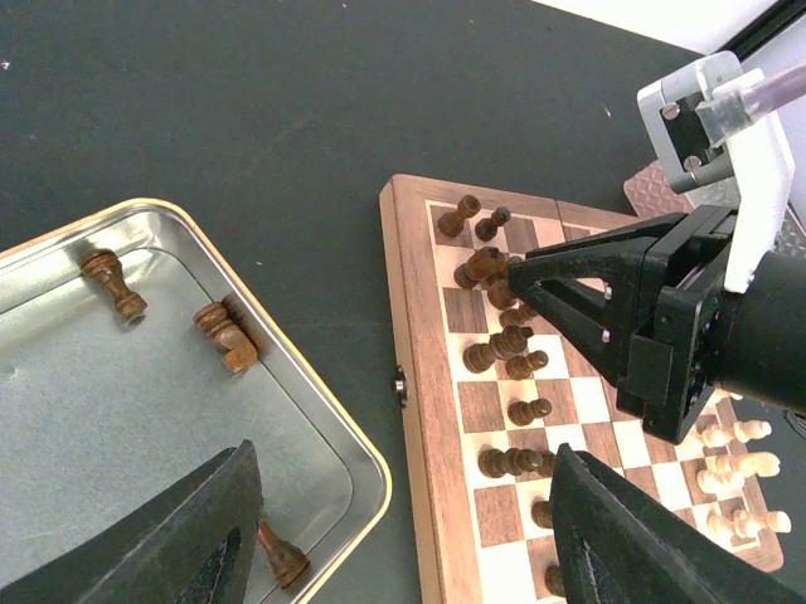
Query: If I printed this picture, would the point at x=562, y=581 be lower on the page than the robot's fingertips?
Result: Yes.
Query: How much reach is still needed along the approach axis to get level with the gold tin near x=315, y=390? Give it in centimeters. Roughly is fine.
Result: Approximately 12 cm.
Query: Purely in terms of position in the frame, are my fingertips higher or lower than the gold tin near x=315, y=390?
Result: In the frame, the fingertips appear lower than the gold tin near x=315, y=390.
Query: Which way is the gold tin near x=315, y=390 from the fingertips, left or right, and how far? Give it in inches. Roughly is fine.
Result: From here, 2 in to the left.
